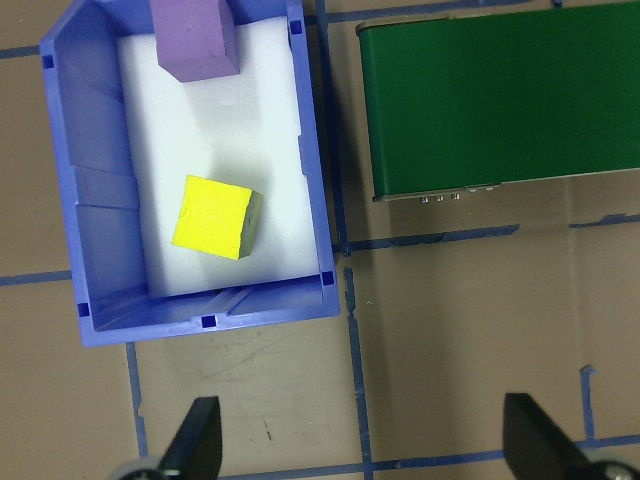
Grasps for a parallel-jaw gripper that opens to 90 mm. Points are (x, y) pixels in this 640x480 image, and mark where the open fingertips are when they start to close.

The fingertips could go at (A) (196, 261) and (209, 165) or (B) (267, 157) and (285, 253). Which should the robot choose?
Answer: A

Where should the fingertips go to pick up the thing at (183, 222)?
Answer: [[210, 171], [233, 265]]

